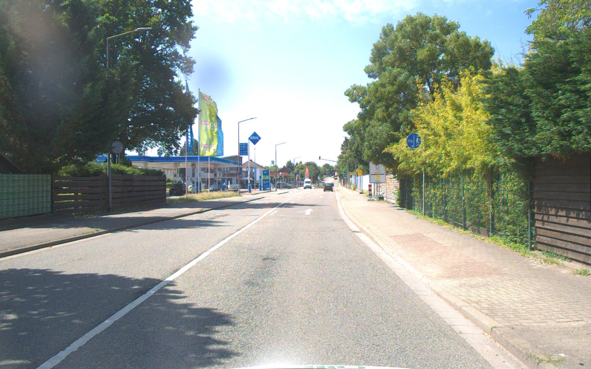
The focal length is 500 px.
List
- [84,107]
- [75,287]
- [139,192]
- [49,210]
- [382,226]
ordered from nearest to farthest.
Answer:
[75,287]
[382,226]
[84,107]
[49,210]
[139,192]

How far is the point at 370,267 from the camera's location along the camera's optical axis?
30.2ft

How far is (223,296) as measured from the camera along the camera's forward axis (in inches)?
272

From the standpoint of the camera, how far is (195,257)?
10.5 metres

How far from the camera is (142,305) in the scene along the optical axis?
640 centimetres

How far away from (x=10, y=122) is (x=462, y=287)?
1573cm

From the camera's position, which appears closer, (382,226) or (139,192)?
(382,226)

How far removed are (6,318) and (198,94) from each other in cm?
4317

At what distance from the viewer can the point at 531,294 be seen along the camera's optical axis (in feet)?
21.5

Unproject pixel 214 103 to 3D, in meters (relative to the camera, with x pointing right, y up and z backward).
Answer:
(-8.18, 7.09, -47.42)

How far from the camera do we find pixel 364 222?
1816 cm

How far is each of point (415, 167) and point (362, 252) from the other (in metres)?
11.6

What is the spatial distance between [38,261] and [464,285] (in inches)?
326

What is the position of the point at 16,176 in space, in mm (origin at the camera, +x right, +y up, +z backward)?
(-10426, 186, -18269)

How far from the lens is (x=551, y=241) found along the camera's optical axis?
9687mm

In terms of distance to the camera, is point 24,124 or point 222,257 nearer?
point 222,257

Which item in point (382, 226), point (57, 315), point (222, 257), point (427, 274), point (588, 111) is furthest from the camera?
point (382, 226)

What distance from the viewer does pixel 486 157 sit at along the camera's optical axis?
12.5m

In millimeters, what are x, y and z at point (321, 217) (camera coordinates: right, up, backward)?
(960, -1519, -22081)

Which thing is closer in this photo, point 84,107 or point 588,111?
point 588,111

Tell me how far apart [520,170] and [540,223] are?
1106mm

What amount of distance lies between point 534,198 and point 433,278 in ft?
11.9

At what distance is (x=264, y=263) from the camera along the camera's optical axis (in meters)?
9.70
